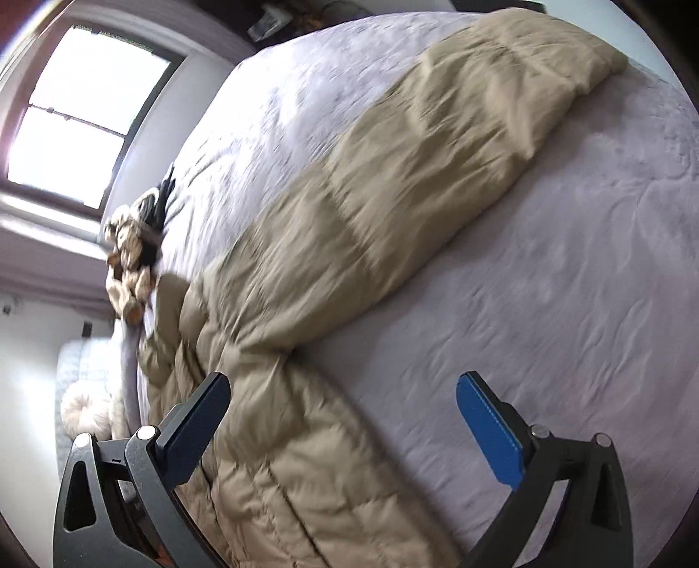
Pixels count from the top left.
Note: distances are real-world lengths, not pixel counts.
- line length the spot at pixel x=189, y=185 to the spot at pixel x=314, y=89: 58 centimetres.
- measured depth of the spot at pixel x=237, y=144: 48 centimetres.
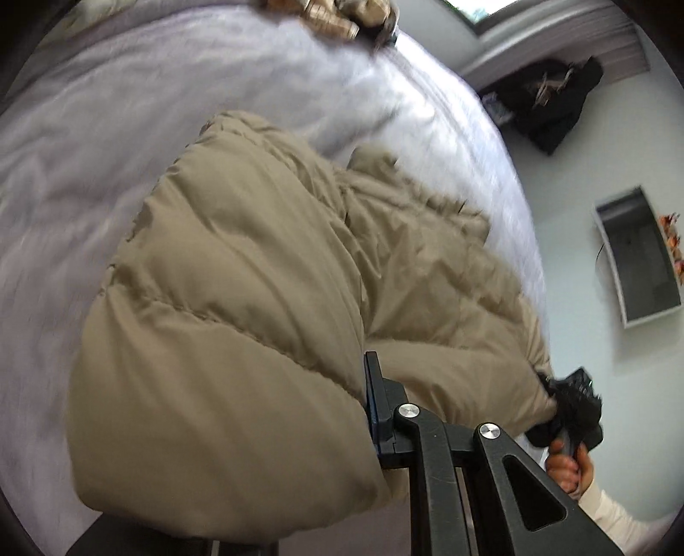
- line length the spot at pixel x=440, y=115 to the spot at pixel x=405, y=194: 61 centimetres.
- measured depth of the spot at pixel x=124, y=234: 15 centimetres.
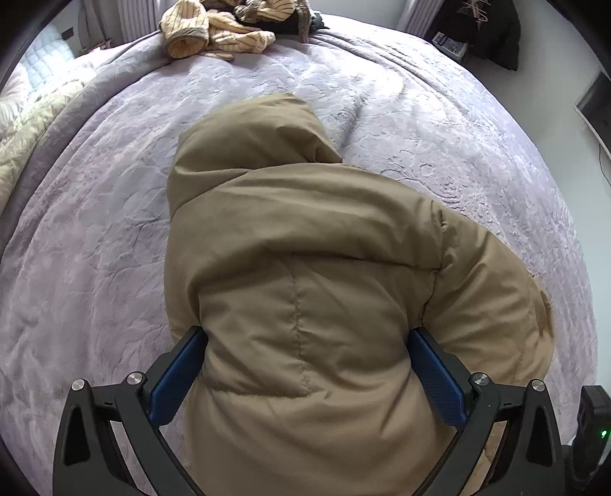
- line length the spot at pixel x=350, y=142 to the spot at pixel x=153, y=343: 32 centimetres.
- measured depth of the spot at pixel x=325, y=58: 40 centimetres.
